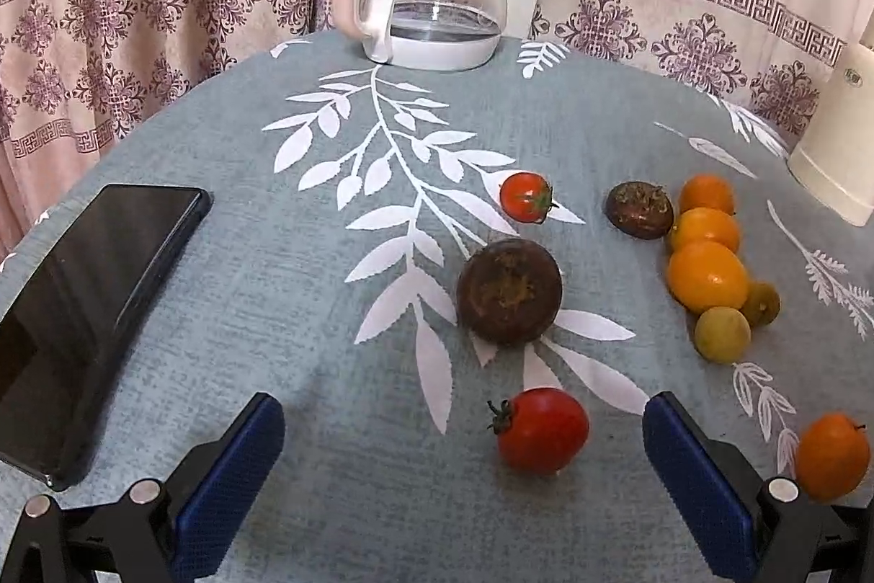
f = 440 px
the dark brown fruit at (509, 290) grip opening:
4.2 cm
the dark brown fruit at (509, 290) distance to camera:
16.8 cm
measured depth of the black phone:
14.6 cm
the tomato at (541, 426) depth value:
12.7 cm
